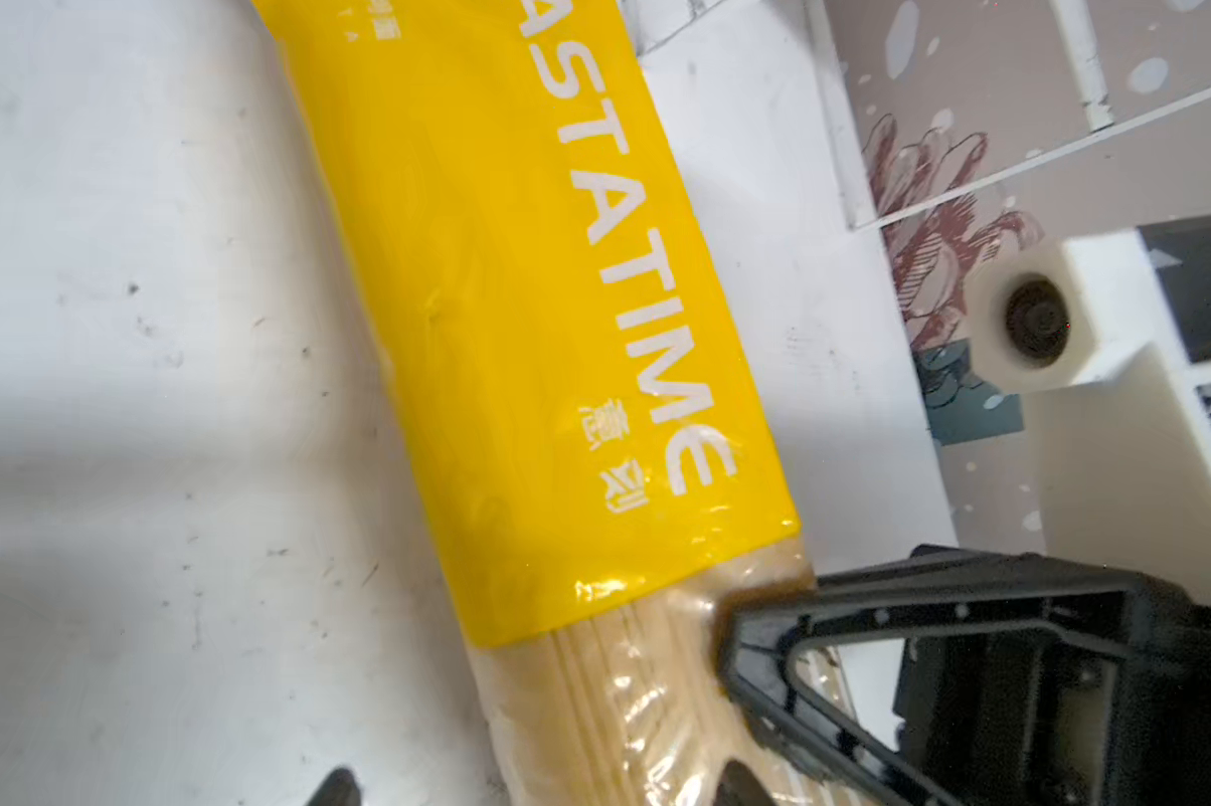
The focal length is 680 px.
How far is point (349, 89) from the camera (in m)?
0.151
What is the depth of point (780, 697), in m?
0.139
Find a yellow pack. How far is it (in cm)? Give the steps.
Pixel: (595, 467)
Edge pixels: (359, 283), (680, 181)
Apparent size = sqrt((680 - 359)**2 + (283 - 181)**2) = 337 px
True size ~ 7.8 cm
Distance = focal length * true size / apparent size = 680 * 7.8 / 337 = 15.7 cm
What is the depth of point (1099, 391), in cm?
15.7
